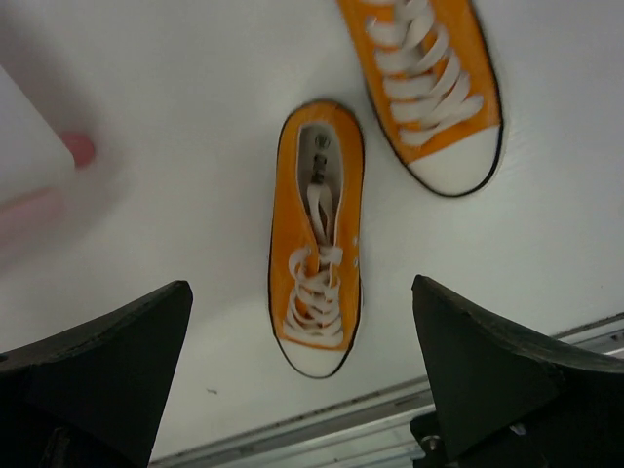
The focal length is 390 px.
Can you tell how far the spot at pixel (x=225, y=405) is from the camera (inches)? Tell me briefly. Along the camera's viewing axis, the spot at pixel (x=225, y=405) is 17.4 inches out.
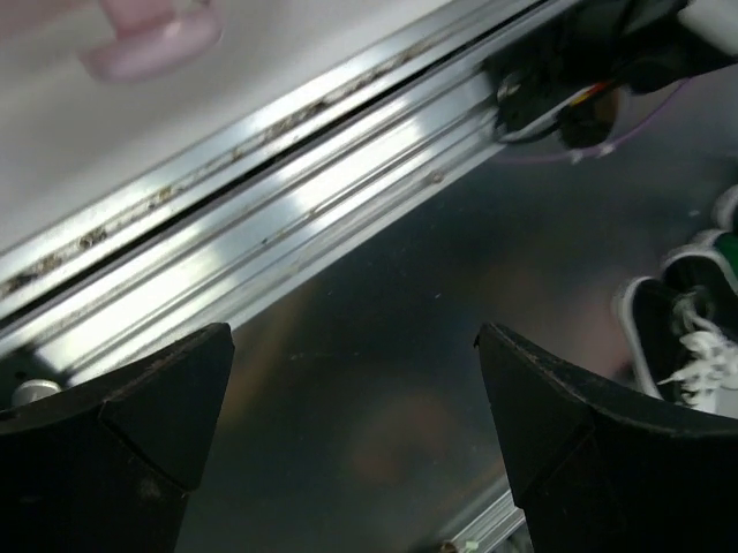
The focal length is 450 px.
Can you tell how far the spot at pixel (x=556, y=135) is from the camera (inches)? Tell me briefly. Along the camera's viewing axis, the spot at pixel (x=556, y=135) is 17.2 inches out.
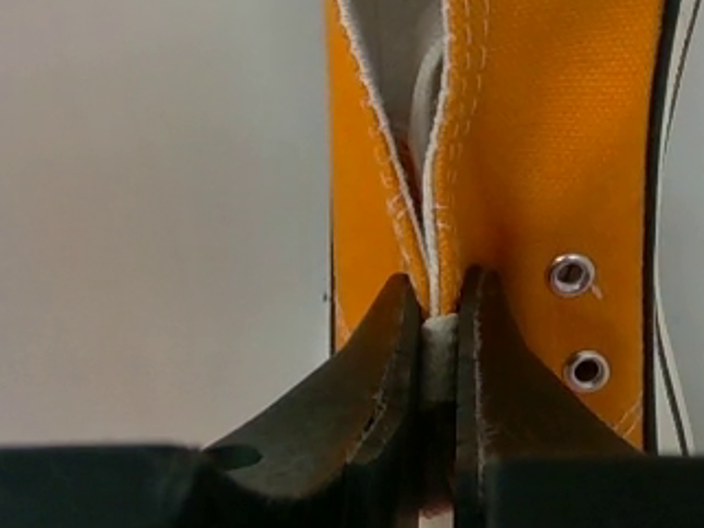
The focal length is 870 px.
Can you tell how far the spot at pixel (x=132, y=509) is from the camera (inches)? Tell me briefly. Along the camera's viewing axis, the spot at pixel (x=132, y=509) is 1.6 inches out.
